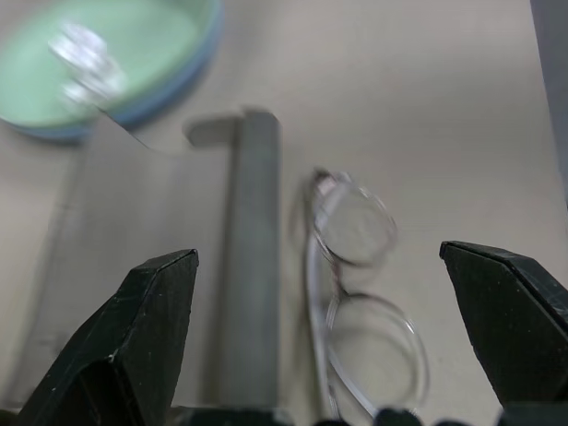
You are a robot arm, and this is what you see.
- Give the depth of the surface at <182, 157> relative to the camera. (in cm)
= 23.5
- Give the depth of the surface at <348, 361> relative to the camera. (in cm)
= 16.2
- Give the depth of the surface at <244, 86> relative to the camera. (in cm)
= 25.7
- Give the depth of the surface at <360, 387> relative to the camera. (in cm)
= 15.6
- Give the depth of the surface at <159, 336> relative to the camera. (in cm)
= 7.3
